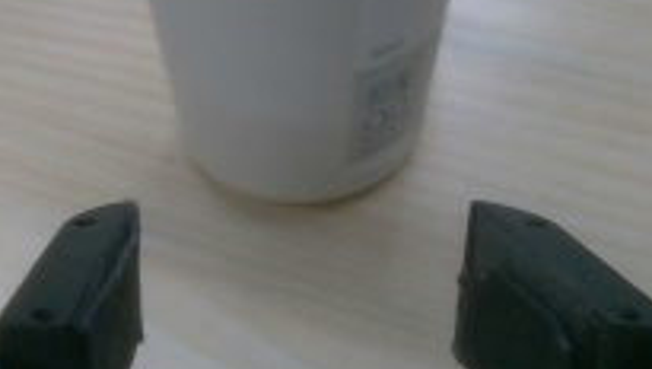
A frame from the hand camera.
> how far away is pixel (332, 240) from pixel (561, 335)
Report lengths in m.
0.108 metres.
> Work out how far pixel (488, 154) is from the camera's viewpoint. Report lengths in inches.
8.0 inches.
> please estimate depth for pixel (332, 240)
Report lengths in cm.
18.4 centimetres.
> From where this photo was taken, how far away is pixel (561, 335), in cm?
7.9 centimetres.
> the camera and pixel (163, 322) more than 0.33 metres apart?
No.
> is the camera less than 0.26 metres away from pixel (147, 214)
Yes.
